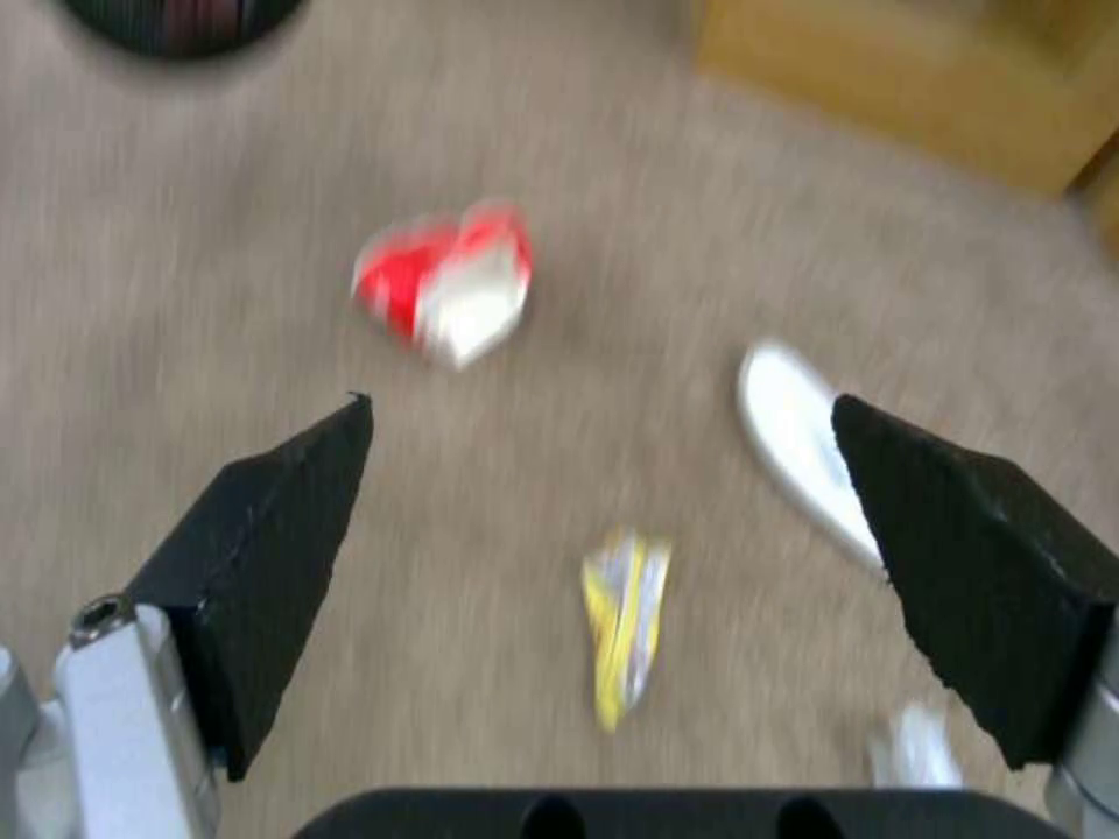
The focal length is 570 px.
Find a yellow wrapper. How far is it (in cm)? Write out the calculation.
Location: (626, 619)
Endpoints: (590, 627), (658, 637)
Size in the image = sqrt((658 - 590)^2 + (637 - 627)^2) = 69 px
Physical size: about 5.2 cm
Depth = focal length * physical size / size in the image = 570 * 5.2 / 69 = 43.0 cm
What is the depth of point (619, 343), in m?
0.531
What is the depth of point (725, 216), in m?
0.646
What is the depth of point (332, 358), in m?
0.467
